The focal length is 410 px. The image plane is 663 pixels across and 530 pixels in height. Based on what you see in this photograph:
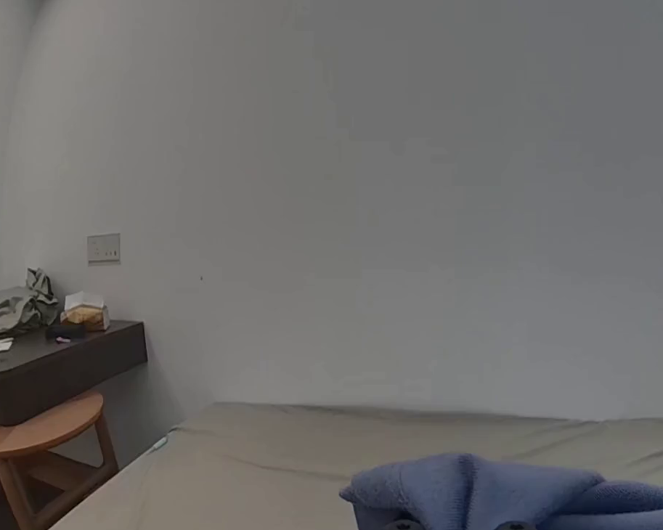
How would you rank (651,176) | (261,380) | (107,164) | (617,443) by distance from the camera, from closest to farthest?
(617,443), (651,176), (261,380), (107,164)

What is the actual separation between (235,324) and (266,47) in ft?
2.758

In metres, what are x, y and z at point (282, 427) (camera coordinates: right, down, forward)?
(-0.147, 0.427, 1.067)

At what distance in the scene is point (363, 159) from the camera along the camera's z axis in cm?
111.7

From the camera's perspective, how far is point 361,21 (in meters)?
1.104

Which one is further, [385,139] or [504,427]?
[385,139]

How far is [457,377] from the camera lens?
1.070 m

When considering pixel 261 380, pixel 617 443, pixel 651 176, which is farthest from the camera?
pixel 261 380

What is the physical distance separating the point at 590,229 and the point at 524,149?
0.933 feet

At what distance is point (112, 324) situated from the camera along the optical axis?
129.9 cm

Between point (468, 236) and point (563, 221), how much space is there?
0.261 meters

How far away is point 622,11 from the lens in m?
0.886

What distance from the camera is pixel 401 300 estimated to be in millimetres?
1105

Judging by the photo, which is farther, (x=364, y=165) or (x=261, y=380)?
(x=261, y=380)

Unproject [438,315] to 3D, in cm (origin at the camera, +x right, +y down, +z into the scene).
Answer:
(28.7, 13.5, 107.8)

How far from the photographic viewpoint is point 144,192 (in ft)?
4.357

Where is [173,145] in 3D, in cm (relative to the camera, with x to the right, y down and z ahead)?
(-52.7, -38.9, 128.9)

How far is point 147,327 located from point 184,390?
0.806 feet

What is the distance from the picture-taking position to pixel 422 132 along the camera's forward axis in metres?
1.069

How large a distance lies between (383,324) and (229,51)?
38.55 inches

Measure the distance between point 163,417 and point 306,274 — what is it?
0.752 metres

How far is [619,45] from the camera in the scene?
2.945 feet
